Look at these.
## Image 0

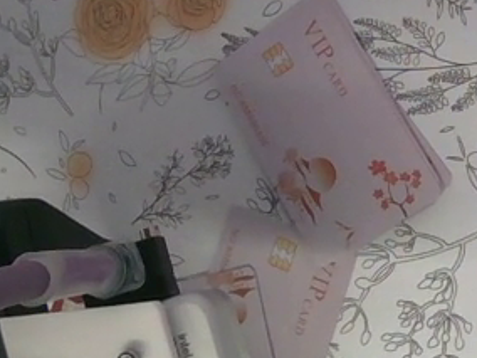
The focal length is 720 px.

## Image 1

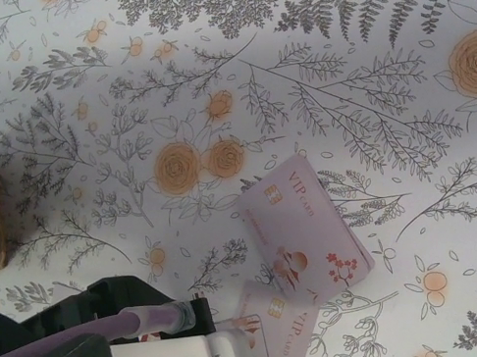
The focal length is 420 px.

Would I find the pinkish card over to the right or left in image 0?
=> right
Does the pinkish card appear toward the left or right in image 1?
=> right
